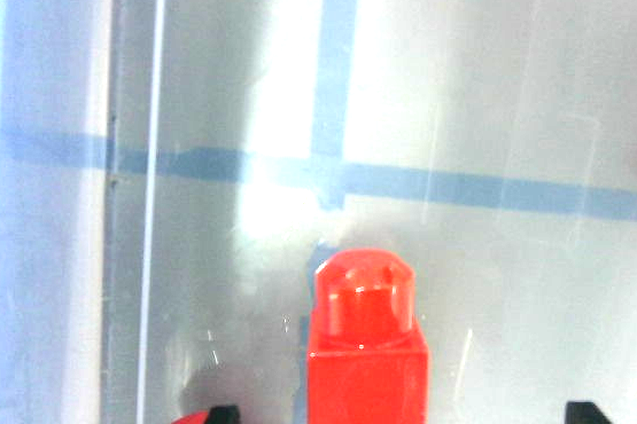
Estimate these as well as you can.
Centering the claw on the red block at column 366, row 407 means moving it 0.4 inches left and 0.6 inches up.
